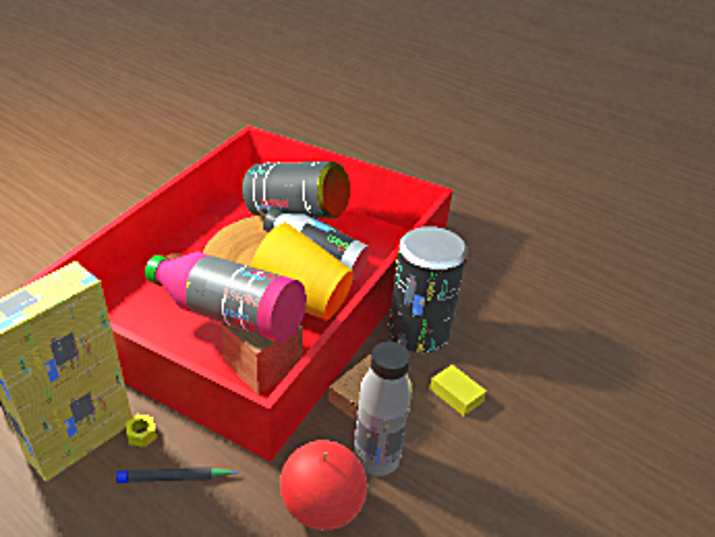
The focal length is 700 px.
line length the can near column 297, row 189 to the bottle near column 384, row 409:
33 centimeters
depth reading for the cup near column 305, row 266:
71 centimeters
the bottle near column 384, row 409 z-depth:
56 centimeters
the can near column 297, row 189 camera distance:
81 centimeters
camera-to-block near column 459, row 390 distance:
69 centimeters
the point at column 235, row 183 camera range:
96 centimeters
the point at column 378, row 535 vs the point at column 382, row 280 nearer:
The point at column 378, row 535
